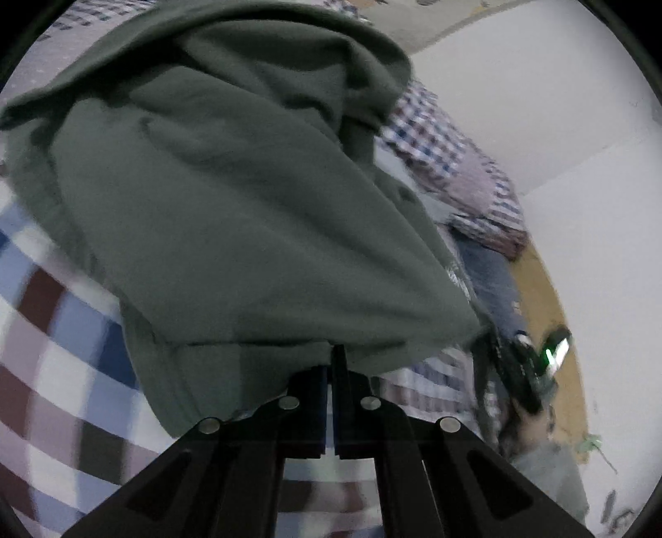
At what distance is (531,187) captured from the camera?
3.564 feet

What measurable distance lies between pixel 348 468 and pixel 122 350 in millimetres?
151

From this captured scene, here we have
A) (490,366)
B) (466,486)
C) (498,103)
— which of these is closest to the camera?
(466,486)

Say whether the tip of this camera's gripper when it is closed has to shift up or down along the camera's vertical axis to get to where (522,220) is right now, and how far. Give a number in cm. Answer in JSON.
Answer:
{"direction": "up", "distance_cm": 32.7}

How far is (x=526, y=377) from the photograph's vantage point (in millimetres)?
256

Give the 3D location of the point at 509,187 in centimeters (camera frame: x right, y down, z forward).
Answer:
(80.7, -44.1, 84.7)

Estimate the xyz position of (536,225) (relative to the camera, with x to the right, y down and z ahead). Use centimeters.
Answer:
(118.1, -34.9, 104.1)

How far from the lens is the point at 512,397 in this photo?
264 millimetres

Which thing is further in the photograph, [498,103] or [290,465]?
[498,103]

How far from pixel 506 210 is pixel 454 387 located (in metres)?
0.776

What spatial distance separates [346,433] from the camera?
65mm

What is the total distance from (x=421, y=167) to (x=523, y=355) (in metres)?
0.575

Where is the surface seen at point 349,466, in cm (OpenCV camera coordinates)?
(1.6, 12.1, 14.1)

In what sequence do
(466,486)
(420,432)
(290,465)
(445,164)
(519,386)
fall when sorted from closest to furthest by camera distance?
1. (466,486)
2. (420,432)
3. (290,465)
4. (519,386)
5. (445,164)

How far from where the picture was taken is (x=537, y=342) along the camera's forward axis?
0.813 meters

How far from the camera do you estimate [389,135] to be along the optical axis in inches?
23.07

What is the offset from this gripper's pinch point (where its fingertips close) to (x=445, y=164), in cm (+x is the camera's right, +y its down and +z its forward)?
(35.9, -40.6, 51.4)

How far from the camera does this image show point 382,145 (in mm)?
610

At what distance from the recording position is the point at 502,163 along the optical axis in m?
1.014

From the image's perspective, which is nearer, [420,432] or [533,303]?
[420,432]

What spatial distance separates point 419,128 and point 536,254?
924 millimetres

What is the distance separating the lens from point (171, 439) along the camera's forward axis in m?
0.082

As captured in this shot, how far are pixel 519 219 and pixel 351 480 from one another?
1.127m

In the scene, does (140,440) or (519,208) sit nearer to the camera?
(140,440)

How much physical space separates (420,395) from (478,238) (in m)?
0.857

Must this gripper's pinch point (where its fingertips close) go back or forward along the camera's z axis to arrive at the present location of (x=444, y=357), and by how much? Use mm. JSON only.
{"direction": "forward", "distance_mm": 281}

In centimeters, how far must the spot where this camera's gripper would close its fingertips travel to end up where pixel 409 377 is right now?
19.8
